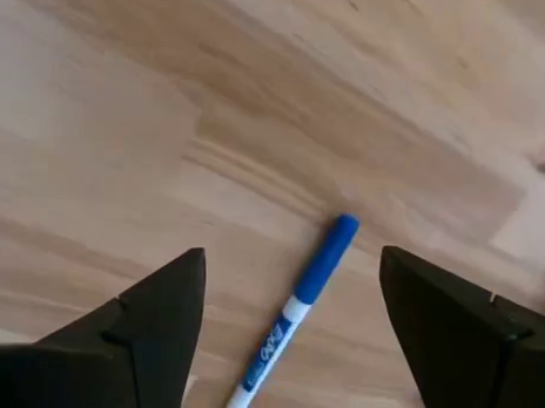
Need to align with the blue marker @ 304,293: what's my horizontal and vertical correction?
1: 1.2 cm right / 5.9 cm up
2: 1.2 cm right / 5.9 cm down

2

